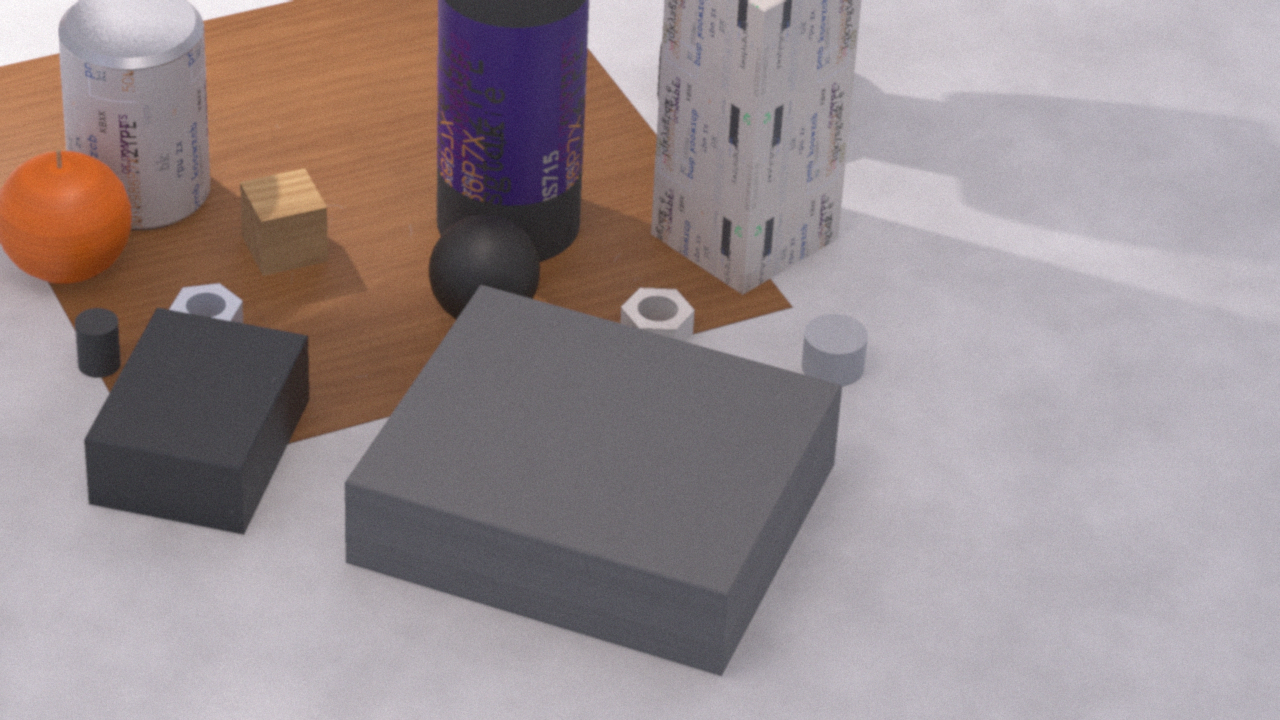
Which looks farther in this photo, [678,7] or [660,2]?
[660,2]

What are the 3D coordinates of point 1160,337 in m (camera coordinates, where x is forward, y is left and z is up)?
(1.873, -0.268, 0.012)

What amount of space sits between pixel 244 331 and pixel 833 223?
330mm

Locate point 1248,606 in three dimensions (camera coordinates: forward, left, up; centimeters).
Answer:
(172.0, -28.8, -11.6)

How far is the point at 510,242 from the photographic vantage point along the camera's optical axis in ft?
5.986

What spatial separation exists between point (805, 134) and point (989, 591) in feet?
0.892

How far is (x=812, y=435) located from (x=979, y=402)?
139 mm

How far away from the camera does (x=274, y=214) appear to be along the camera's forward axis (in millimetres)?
1863

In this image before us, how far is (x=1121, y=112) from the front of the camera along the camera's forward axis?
202.5 cm

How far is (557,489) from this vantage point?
1684mm

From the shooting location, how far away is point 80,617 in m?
1.681

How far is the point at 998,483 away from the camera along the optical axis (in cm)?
178.0

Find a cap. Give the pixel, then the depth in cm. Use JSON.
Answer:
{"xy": [97, 343], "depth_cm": 179.7}

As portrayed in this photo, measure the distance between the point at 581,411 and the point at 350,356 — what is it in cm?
16.1

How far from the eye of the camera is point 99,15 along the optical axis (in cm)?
186.2

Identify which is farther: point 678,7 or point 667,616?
point 678,7

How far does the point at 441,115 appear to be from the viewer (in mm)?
1863

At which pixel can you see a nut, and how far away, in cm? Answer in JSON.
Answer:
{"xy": [659, 313], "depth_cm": 186.1}
